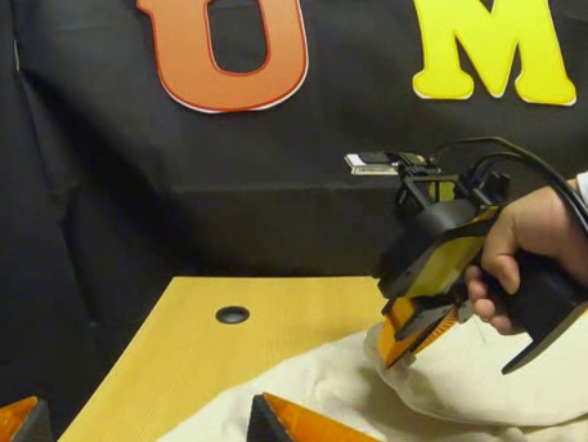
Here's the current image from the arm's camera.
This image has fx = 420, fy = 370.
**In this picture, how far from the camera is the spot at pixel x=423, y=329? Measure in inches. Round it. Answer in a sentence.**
The camera is separated from the spot at pixel x=423, y=329 by 14 inches.

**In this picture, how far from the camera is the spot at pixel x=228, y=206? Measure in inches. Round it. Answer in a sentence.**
In camera coordinates, the spot at pixel x=228, y=206 has a depth of 28 inches.

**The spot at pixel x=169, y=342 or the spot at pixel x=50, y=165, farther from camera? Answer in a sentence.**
Comparing the spot at pixel x=169, y=342 with the spot at pixel x=50, y=165, the object at greater depth is the spot at pixel x=50, y=165.

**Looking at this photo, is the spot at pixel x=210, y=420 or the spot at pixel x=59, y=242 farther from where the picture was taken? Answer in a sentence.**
Between the spot at pixel x=210, y=420 and the spot at pixel x=59, y=242, the object deeper in the scene is the spot at pixel x=59, y=242.

